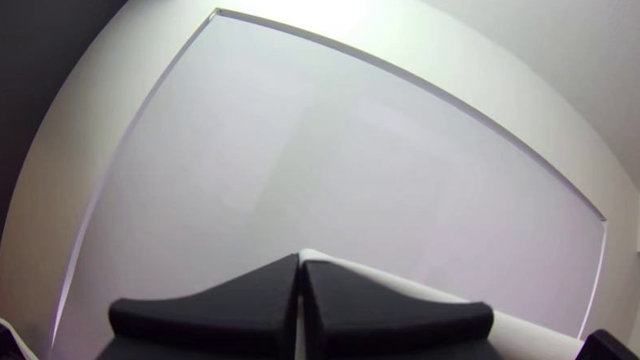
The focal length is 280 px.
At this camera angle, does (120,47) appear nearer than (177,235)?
No

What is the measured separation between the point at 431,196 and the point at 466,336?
0.728 metres

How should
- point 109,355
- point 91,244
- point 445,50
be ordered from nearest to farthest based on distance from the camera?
point 109,355 → point 91,244 → point 445,50

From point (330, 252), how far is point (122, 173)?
2.236ft

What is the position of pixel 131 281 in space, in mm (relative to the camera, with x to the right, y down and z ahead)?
(-540, 291, 628)

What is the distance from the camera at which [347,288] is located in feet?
0.207

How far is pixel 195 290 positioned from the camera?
2.077 ft

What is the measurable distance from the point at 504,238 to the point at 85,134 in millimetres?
1468

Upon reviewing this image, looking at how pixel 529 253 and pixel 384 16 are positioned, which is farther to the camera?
pixel 384 16

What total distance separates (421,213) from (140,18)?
1384 mm

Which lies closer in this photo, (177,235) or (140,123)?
(177,235)

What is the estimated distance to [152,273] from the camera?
639mm

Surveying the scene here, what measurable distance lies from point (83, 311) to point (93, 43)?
1201 millimetres

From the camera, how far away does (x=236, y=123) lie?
0.767 meters

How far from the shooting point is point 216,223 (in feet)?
2.252

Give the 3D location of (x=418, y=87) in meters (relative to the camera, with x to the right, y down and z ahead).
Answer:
(0.314, -0.292, 0.810)

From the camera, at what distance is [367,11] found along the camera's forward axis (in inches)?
34.82

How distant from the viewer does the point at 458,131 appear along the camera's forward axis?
0.769 metres

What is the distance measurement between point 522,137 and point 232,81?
982 millimetres

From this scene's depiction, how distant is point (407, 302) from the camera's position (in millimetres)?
54

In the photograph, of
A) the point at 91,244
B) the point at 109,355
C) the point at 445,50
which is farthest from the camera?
the point at 445,50

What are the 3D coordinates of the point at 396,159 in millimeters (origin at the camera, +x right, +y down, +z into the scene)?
(210, -57, 741)

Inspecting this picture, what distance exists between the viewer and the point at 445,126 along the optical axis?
2.536 ft
